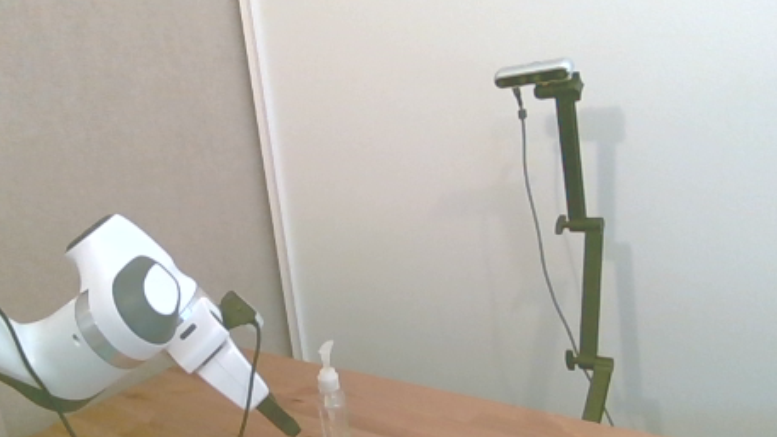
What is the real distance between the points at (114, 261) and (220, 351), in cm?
15.1
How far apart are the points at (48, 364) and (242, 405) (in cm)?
20.8
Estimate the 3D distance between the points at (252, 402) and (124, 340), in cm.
17.1
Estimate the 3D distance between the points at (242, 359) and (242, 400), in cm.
4.6
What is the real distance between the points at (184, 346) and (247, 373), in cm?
7.6
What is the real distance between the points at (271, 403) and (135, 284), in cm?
24.6
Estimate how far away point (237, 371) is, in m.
0.737
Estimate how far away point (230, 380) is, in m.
0.735
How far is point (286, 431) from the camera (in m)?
0.838
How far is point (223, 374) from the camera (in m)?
0.733
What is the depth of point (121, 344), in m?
0.649
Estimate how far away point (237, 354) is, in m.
0.737
